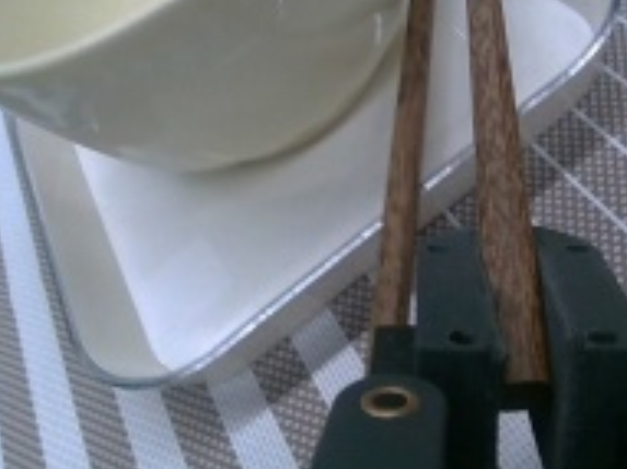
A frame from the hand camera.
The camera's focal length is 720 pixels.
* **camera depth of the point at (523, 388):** 85 millimetres.
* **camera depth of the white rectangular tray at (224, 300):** 179 millimetres.
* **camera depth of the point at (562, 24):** 171 millimetres.
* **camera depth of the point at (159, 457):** 168 millimetres.
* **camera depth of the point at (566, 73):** 140 millimetres.
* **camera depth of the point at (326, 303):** 163 millimetres.
